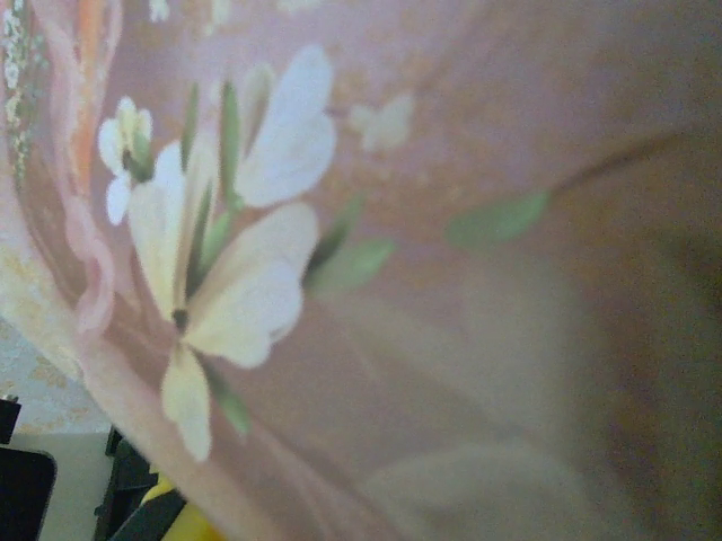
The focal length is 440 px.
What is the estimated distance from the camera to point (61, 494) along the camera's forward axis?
140mm

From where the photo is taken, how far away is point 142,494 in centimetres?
14.3

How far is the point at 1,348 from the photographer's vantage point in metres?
0.504

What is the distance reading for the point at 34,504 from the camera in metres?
0.129

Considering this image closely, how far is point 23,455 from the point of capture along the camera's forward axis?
13.1 centimetres

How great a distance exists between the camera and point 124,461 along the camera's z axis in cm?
14.4

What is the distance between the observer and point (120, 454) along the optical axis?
14.9 cm

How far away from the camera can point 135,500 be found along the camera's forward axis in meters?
0.143

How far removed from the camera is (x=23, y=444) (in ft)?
0.437
